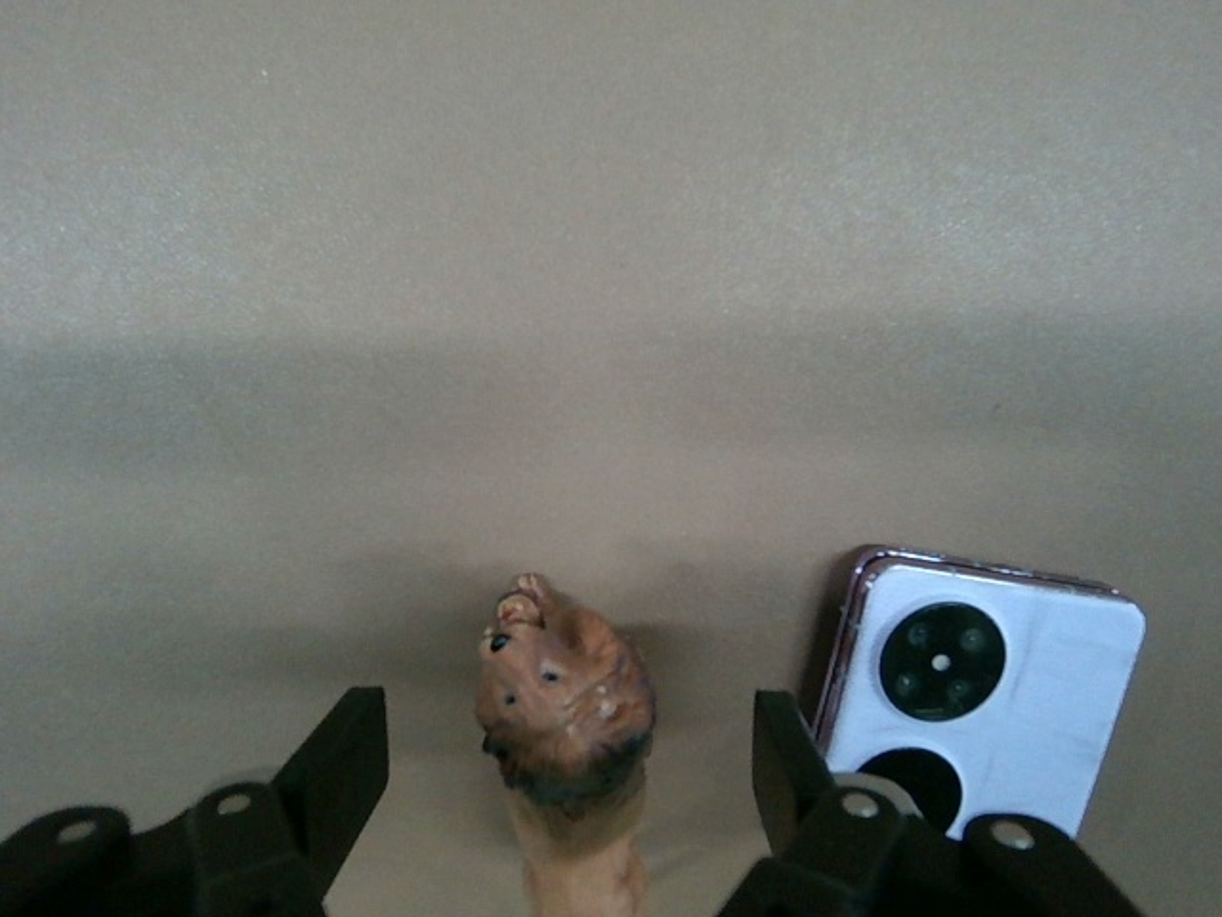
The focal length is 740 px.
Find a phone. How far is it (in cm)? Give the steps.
Location: (982, 698)
Edge pixels: (828, 661), (1112, 730)
Size in pixels = sqrt((1112 - 828)**2 + (730 - 661)**2) = 292 px
True size ~ 7.5 cm
Distance = focal length * true size / size in pixels = 740 * 7.5 / 292 = 19.0 cm
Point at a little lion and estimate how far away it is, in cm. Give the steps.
Location: (566, 698)
Edge pixels: (484, 745), (652, 745)
Size in pixels = 652 - 484 = 168 px
True size ~ 3.1 cm
Distance = focal length * true size / size in pixels = 740 * 3.1 / 168 = 13.7 cm
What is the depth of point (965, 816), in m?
0.193
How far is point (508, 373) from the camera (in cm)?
18.2
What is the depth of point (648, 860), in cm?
21.0
